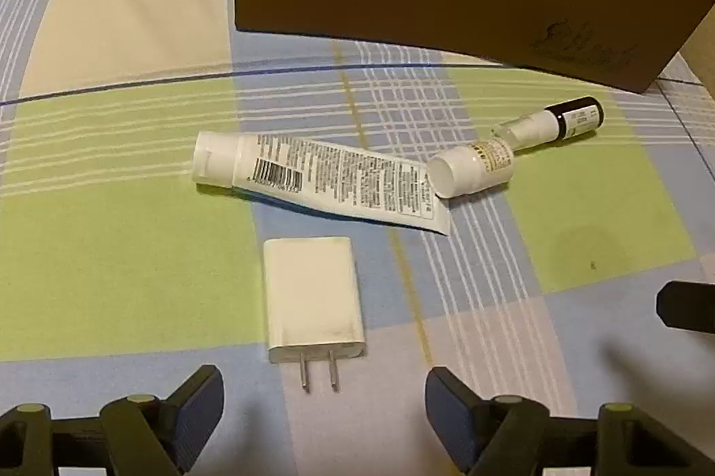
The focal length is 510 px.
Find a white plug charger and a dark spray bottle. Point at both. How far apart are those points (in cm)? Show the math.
White plug charger: at (314, 299), depth ≈ 21.8 cm
Dark spray bottle: at (554, 123), depth ≈ 29.8 cm
Difference across the image ≈ 18.6 cm
Depth difference = 29.8 - 21.8 = 8.0 cm
Straight-line distance = sqrt(difference across the image^2 + depth difference^2) = sqrt(18.6^2 + 8.0^2) = 20.2 cm
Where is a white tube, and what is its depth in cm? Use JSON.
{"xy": [324, 175], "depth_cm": 26.6}
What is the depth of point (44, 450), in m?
0.072
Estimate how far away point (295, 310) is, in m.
0.215
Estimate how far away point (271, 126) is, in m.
0.292
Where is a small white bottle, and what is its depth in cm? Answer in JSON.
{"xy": [472, 167], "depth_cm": 26.1}
